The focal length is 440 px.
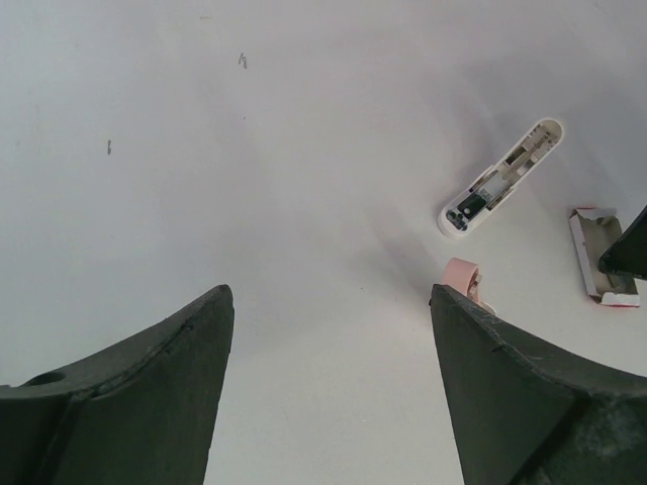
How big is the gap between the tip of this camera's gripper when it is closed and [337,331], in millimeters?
145

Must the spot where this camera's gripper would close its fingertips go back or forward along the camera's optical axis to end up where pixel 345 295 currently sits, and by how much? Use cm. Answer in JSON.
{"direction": "forward", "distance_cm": 15.0}

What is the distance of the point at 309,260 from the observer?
1.006ft

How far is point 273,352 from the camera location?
279mm

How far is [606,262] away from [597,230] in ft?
0.119

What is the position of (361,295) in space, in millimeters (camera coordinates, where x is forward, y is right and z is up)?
(300, 26, -37)

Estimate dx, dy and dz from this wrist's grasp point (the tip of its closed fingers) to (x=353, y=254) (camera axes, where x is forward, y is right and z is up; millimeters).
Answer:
(162, 18, 10)

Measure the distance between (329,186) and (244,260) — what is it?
8.6cm

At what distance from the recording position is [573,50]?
42.7 cm

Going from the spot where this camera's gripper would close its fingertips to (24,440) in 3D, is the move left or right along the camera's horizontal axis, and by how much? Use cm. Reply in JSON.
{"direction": "left", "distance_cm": 3.9}

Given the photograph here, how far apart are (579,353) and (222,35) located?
1.247 feet

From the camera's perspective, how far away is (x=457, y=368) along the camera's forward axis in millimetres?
116

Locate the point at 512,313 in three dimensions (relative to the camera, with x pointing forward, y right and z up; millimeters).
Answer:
(307, 135, -51)

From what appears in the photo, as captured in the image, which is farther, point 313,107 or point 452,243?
point 313,107

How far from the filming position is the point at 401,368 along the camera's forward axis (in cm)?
28.3

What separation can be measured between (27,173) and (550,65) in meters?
0.456

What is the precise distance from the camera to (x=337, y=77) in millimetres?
376

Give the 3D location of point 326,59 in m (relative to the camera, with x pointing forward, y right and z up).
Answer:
(0.383, 0.002, 0.160)

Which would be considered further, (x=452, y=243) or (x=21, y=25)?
(x=21, y=25)

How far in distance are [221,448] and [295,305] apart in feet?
0.314

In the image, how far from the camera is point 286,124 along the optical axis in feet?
1.149

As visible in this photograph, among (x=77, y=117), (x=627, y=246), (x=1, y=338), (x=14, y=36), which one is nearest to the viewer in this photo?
(x=1, y=338)

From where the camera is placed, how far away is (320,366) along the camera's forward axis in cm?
27.8

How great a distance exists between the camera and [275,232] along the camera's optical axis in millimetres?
312

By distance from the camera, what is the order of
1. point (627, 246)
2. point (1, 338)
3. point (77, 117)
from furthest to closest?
1. point (77, 117)
2. point (627, 246)
3. point (1, 338)

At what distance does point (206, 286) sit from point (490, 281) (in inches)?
7.92

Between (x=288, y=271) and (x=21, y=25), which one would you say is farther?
(x=21, y=25)
